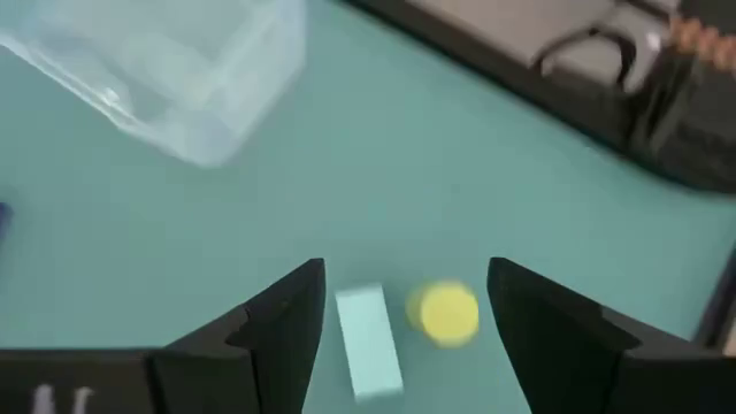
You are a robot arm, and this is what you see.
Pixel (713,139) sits 249mm from the camera.
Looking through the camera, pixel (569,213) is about 249mm away.
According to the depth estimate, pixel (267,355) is 62mm from the camera.
